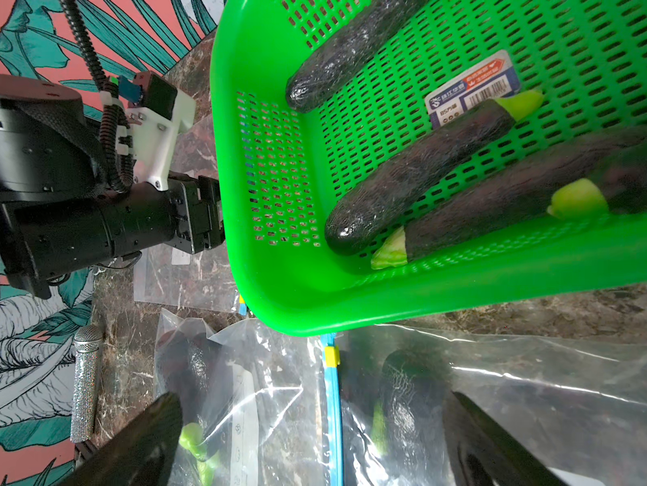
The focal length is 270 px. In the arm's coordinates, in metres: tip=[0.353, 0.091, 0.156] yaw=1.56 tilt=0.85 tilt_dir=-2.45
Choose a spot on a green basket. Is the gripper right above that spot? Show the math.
Green basket: at (261, 168)
Going straight down, the gripper lands at: (422, 345)
Error right in the picture ≈ -0.102 m
Error up in the picture ≈ 0.132 m
Picture right, in the arm's axes = (cos(yaw), sin(yaw)) = (cos(1.56), sin(1.56)) = (0.011, 1.000)
Picture up, in the arm's axes = (-sin(yaw), cos(yaw)) = (-1.000, 0.011)
Move = error right × picture right + error up × picture up = -0.102 × (0.011, 1.000) + 0.132 × (-1.000, 0.011) = (-0.133, -0.101) m
Target = tip + move = (0.353, 0.091) + (-0.133, -0.101) = (0.220, -0.010) m
Length of the move = √((-0.133)² + (-0.101)²) = 0.167 m
Lined up (within 0.02 m)? 0.167 ≥ 0.02, so no
